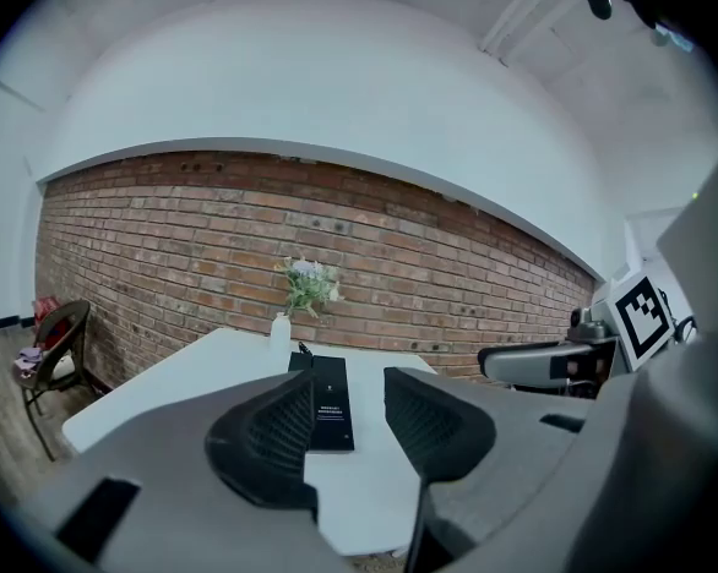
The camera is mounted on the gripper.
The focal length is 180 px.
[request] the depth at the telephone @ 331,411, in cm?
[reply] Approximately 28.5 centimetres.
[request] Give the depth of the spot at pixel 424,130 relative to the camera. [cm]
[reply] It's 55.1 centimetres away.
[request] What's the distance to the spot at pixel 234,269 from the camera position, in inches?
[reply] Its depth is about 23.9 inches.
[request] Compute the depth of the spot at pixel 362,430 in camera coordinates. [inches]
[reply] I'd say 12.4 inches.
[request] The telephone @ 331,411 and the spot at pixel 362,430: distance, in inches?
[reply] approx 3.6 inches
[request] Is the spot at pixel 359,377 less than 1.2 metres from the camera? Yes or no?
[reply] yes
